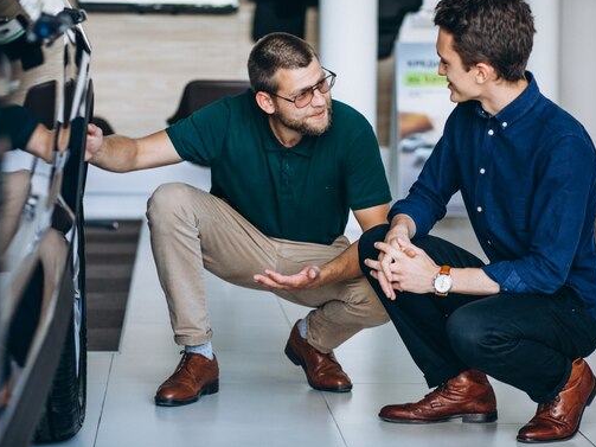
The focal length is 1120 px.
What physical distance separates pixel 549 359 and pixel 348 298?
0.62 m

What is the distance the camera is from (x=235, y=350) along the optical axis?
3.43 m

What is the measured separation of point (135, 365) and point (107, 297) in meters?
1.17

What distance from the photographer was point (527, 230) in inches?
98.9

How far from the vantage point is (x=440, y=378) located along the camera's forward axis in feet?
8.74

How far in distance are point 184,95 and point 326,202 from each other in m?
3.71

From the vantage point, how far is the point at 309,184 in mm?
2942

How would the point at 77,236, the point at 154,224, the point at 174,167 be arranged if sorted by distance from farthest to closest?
1. the point at 174,167
2. the point at 154,224
3. the point at 77,236

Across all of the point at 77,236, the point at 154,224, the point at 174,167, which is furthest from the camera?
the point at 174,167

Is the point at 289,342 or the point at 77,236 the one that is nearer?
the point at 77,236

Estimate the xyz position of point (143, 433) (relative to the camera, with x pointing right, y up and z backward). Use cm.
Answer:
(-35, -48, -257)

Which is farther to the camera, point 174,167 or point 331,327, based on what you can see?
point 174,167

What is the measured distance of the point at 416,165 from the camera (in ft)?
22.0

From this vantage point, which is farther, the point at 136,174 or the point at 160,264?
the point at 136,174

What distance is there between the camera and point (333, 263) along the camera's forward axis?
9.21 ft

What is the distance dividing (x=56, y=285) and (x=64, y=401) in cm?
62

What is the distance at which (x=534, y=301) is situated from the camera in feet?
8.01

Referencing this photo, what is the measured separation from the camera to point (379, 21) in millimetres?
7268

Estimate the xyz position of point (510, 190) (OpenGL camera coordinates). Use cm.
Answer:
(47, 7, -251)

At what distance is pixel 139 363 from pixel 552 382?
1.26 metres

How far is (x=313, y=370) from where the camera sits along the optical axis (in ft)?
9.86

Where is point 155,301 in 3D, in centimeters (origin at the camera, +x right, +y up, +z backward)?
(-54, -30, -423)

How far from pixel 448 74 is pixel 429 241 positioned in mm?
411
